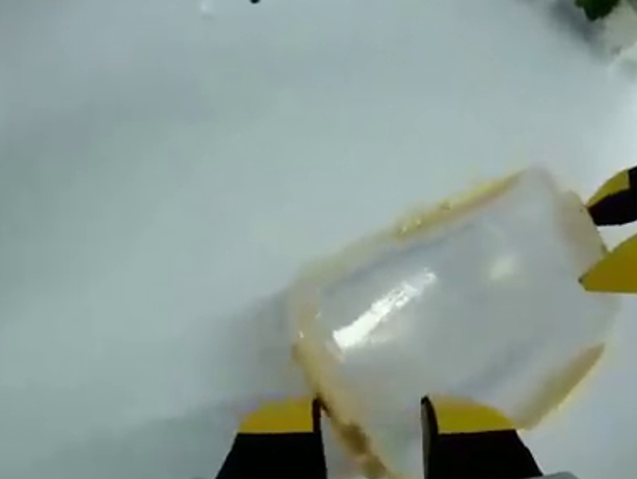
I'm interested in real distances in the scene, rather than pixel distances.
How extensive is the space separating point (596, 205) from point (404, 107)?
0.542 feet

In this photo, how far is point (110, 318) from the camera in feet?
0.601

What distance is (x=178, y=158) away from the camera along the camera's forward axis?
0.223 metres

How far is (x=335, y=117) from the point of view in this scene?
0.822ft

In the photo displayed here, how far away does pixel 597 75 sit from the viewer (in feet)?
1.193

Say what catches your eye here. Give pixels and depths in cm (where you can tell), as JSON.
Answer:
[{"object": "white table", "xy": [138, 165], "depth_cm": 21.8}, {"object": "yellow latch", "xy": [351, 428]}, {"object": "clear plastic food container", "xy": [454, 306]}]

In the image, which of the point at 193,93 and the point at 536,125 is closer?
the point at 193,93

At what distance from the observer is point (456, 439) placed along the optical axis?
3.07 inches

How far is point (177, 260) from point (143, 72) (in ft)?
0.544

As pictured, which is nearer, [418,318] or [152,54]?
[418,318]

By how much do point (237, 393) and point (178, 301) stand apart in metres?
0.061

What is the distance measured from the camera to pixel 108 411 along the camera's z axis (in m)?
0.164

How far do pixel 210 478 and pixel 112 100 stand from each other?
0.270 metres

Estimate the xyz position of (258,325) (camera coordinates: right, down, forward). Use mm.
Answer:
(-35, 48, 196)

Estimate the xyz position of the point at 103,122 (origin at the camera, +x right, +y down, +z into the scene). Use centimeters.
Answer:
(-16.9, -8.6, 22.5)

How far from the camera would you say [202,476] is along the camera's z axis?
16.1cm

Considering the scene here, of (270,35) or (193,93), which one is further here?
(270,35)

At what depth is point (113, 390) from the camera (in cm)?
16.9
